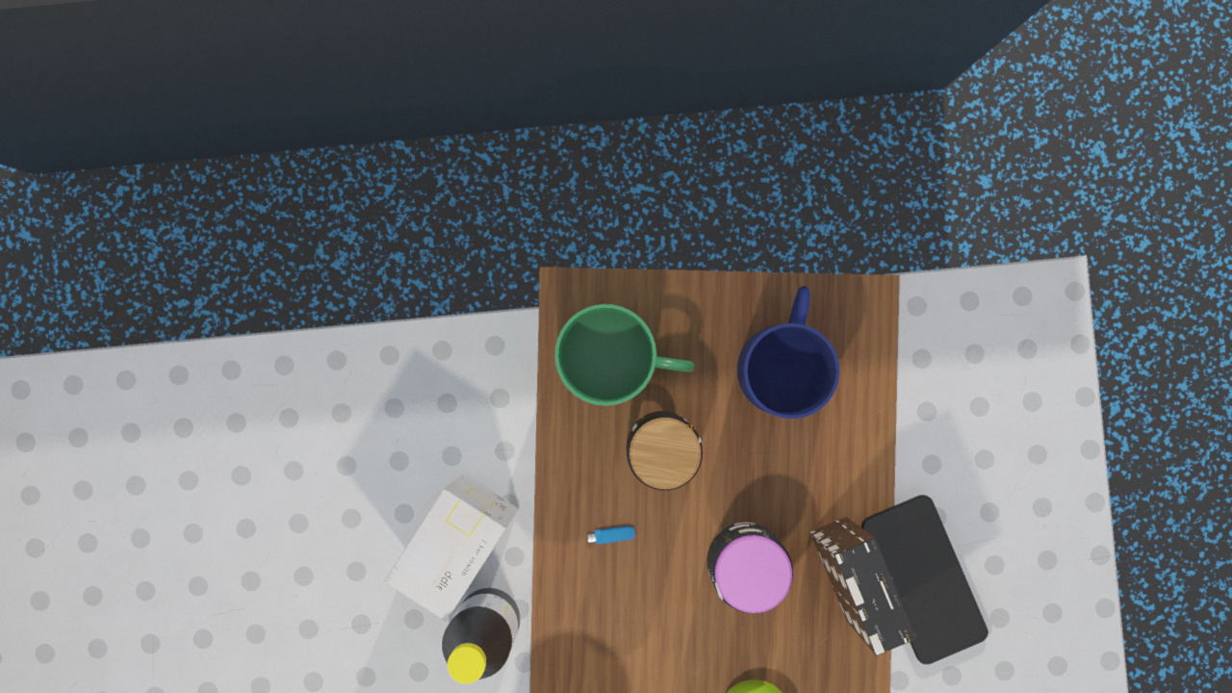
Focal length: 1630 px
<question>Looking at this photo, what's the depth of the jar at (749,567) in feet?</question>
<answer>The jar at (749,567) is at a depth of 4.7 feet.</answer>
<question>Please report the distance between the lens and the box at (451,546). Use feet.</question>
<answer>Along the camera's viewing axis, the box at (451,546) is 4.5 feet out.</answer>
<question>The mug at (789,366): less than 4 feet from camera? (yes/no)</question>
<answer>No</answer>
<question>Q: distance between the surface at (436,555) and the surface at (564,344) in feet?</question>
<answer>The estimated distance from the surface at (564,344) to the surface at (436,555) is 0.9 feet.</answer>
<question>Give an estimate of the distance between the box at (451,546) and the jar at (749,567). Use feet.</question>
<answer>As the crow flies, the box at (451,546) to the jar at (749,567) is 0.9 feet.</answer>
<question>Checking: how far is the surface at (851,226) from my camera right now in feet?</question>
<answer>The surface at (851,226) has a depth from the camera of 7.1 feet.</answer>
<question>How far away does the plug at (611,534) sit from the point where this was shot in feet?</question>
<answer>Measured from the camera, the plug at (611,534) is 5.0 feet away.</answer>
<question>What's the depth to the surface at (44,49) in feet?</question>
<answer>From the viewpoint of this photo, the surface at (44,49) is 4.7 feet away.</answer>
